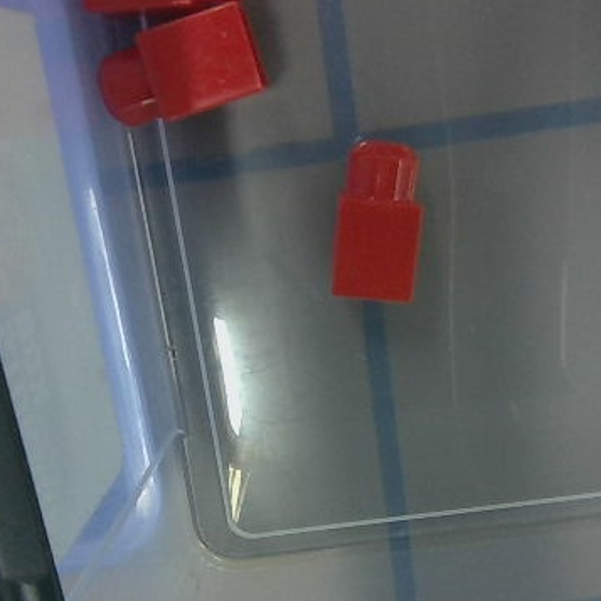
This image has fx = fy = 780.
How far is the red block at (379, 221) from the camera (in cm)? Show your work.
Physical size: about 5.8 cm
Endpoints: (370, 298), (389, 144)
Size in the image = sqrt((389 - 370)^2 + (298 - 144)^2) = 155 px
Depth = focal length * physical size / size in the image = 780 * 5.8 / 155 = 29.2 cm
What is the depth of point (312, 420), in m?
0.354
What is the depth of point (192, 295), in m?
0.335
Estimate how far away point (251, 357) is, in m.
0.344
